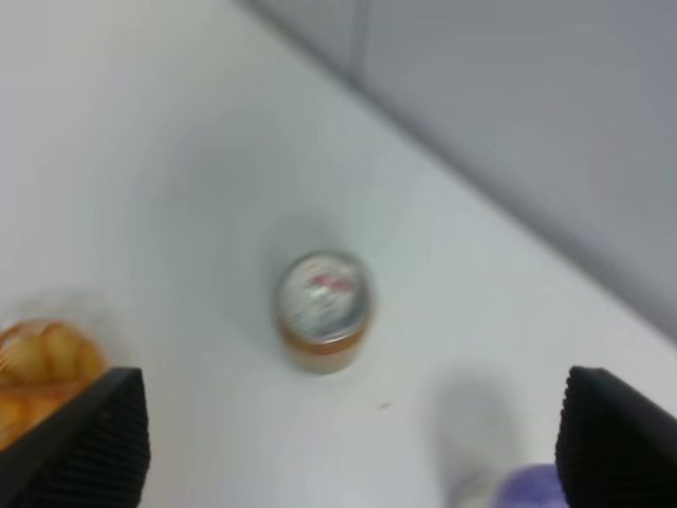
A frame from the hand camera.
**Fingertips to the basket at (37, 370): how far in centimetres?**
38.7 cm

